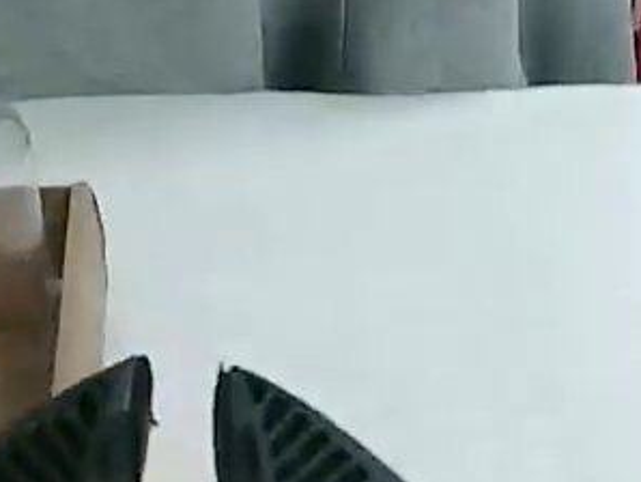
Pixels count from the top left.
### Looking at this photo, would you say the spot at column 362, row 319 is nearer to the camera than the spot at column 37, row 82? Answer yes or no.
yes

### How much is the distance from the spot at column 579, row 437 to the spot at column 540, row 18?
~21.3 centimetres

### Of the spot at column 579, row 437 and the spot at column 540, row 18, is the latter farther from the camera? Answer yes or no.
yes

### The spot at column 35, row 61: less than 56 centimetres from camera? Answer yes or no.
yes

### Tell me the distance from the viewpoint to the spot at column 345, row 246.
~33.2 centimetres

### Is the spot at column 328, row 84 out past 18 centimetres from the camera? Answer yes or no.
yes

